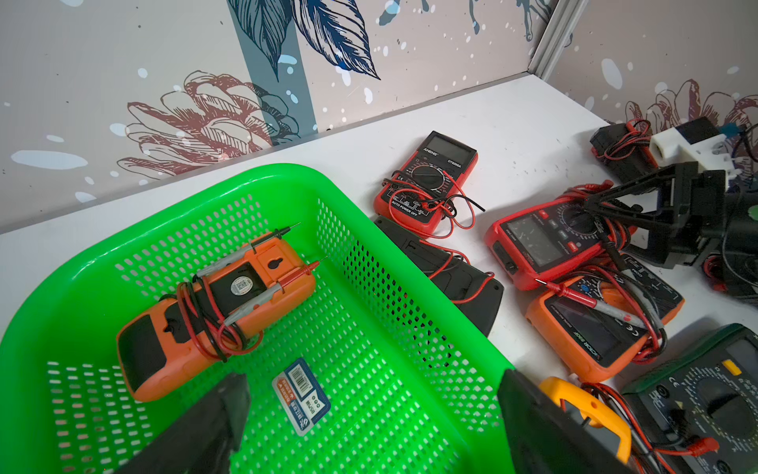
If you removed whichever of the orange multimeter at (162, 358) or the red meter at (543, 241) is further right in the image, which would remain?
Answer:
The orange multimeter
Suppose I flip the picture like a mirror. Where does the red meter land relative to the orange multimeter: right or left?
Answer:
Left
